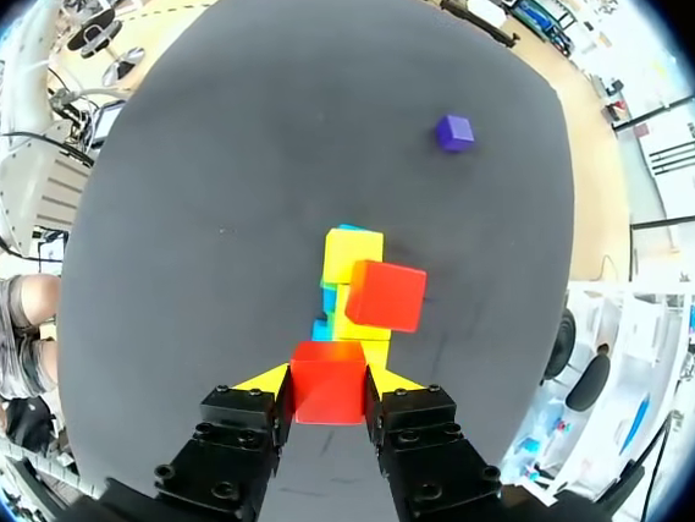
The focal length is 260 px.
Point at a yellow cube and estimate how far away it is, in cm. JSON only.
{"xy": [347, 246], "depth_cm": 14.3}
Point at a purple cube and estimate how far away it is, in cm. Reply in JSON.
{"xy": [453, 130], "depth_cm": 22.0}
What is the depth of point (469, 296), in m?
0.244
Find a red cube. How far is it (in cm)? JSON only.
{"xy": [387, 291], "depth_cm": 11.7}
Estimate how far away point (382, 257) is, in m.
0.234
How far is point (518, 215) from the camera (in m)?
0.254
